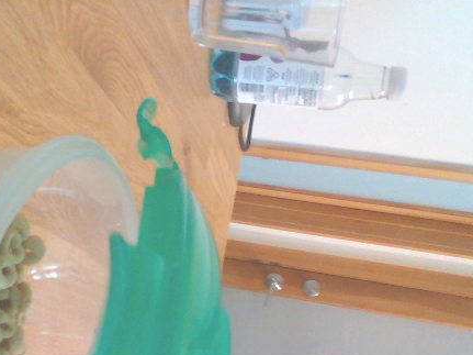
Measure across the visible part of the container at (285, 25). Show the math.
True size ~ 13.5 cm
Edges: (191, 29), (339, 29)
Size in pixels = 339 - 191 = 148 px
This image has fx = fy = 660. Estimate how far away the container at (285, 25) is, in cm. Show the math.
Distance = focal length * true size / size in pixels = 660 * 13.5 / 148 = 60.2 cm
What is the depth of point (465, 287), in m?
2.33
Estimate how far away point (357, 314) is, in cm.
247.4
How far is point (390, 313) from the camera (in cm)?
242.6
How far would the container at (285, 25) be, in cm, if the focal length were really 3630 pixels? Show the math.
Distance = focal length * true size / size in pixels = 3630 * 13.5 / 148 = 331.1 cm
